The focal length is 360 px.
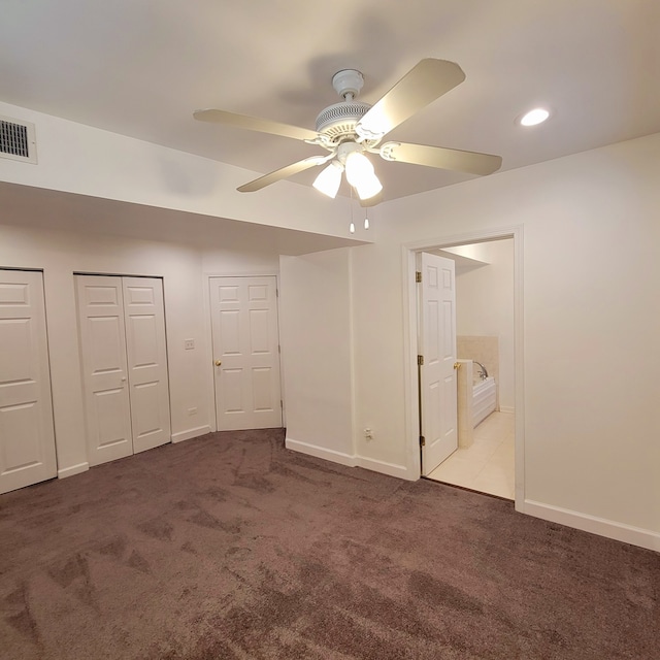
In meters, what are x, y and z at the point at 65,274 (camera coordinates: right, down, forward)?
(-2.47, -0.52, 3.37)

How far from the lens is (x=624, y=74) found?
1.51 meters

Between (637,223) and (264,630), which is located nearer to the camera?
(264,630)

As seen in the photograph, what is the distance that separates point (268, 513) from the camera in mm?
2658

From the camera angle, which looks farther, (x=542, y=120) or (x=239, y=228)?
(x=239, y=228)

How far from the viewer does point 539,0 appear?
1148mm

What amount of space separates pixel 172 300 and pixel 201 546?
2.78 metres

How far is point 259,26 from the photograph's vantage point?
121 cm

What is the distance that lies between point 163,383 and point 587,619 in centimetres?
406

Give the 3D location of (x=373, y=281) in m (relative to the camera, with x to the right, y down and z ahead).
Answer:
(0.40, -0.44, 3.25)

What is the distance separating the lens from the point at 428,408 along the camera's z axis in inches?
127

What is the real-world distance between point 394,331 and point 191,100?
2.20m

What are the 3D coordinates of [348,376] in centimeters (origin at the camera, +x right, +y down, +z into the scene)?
(17, 45, 345)

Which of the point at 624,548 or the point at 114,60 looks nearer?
the point at 114,60

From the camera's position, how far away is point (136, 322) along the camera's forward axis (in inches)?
155

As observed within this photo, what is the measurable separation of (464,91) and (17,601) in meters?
3.36

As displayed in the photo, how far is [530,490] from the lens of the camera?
2566 millimetres

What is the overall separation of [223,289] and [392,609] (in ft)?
12.2

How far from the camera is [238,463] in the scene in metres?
3.57

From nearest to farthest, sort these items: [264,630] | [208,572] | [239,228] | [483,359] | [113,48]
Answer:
[113,48]
[264,630]
[208,572]
[239,228]
[483,359]

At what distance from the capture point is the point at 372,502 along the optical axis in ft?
9.11

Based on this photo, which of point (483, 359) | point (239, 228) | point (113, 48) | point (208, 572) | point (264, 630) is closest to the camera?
point (113, 48)

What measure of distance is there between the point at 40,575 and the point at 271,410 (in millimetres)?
2782
